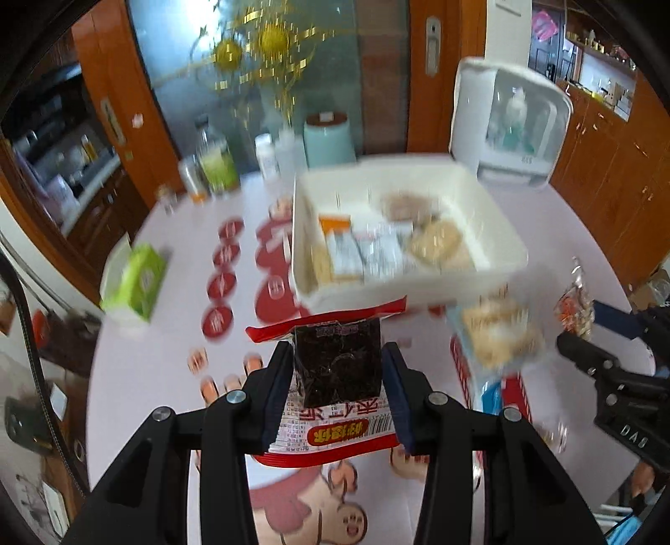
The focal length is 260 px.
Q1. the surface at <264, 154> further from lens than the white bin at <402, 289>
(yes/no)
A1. Yes.

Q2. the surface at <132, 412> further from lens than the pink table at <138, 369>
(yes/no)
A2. No.

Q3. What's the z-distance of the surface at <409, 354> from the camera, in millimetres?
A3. Approximately 310 millimetres.

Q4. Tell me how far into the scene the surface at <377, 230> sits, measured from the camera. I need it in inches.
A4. It's 14.6 inches away.

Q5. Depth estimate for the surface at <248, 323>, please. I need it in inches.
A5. 14.0 inches.

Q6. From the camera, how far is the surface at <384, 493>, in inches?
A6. Approximately 8.5 inches.

